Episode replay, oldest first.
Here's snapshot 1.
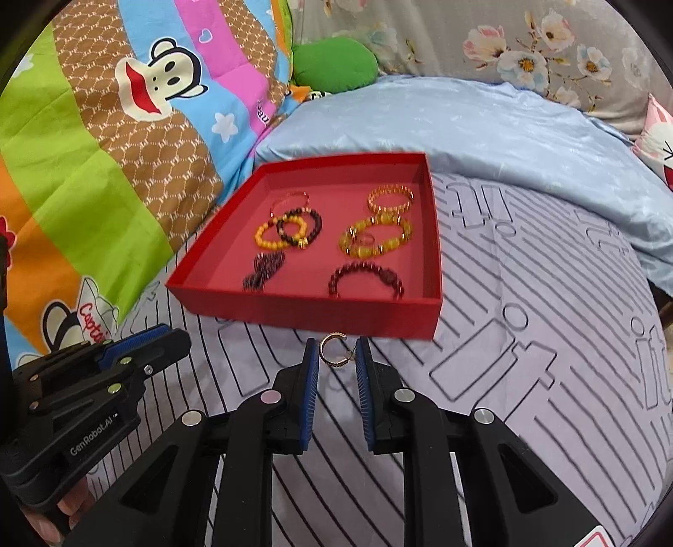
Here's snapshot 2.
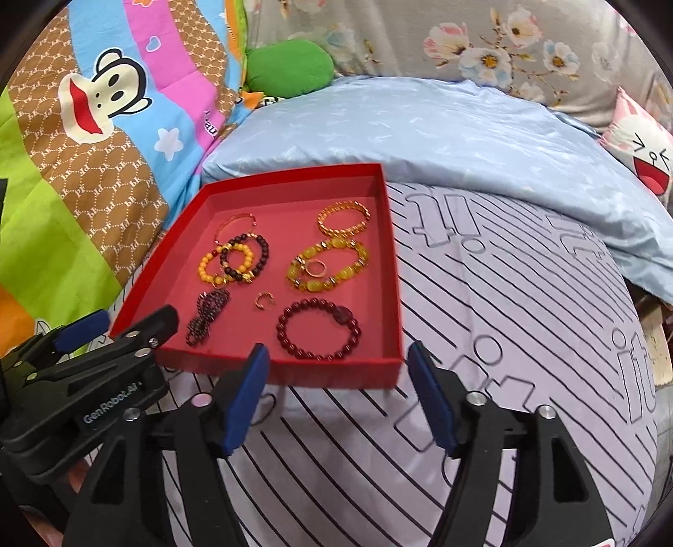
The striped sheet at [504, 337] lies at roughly 7.0 inches from the camera.
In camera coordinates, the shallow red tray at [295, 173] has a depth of 11.7 inches.
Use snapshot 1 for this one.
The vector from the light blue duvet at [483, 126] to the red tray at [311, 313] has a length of 19.7 inches.
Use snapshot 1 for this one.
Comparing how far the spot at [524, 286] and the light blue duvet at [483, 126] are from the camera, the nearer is the spot at [524, 286].
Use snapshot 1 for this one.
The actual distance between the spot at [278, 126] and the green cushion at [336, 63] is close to 19.3 inches.
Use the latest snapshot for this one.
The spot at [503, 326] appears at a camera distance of 7.2 inches.
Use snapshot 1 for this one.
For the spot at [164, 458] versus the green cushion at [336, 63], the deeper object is the green cushion at [336, 63].
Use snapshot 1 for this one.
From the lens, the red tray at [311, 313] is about 7.3 inches away.
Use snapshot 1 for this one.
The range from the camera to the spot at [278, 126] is 20.9 inches.
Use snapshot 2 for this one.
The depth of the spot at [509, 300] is 7.8 inches.
